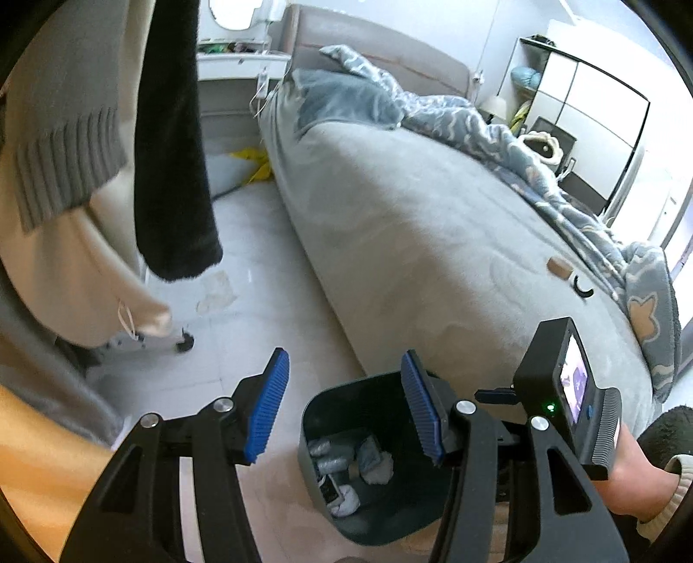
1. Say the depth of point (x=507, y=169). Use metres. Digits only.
0.792
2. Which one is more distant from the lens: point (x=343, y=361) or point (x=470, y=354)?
point (x=343, y=361)
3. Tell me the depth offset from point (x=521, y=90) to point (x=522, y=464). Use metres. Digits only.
-1.716
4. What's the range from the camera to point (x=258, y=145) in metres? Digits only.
1.453
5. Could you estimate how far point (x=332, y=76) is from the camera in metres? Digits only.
0.851
